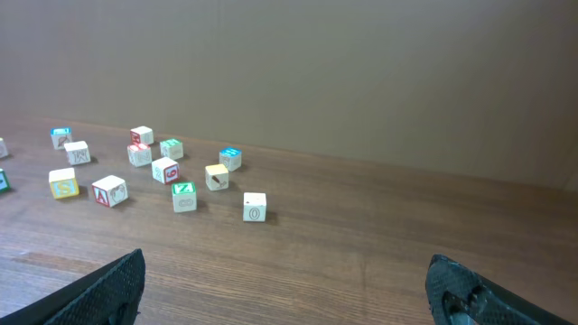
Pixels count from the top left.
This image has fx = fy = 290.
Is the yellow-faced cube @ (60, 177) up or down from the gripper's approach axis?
Down

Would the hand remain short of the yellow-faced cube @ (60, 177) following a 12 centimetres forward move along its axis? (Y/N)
Y

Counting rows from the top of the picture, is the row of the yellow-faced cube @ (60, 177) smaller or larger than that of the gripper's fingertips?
Smaller

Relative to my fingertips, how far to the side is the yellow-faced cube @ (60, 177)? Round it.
Left: 32 centimetres

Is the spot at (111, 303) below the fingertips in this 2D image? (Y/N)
Y

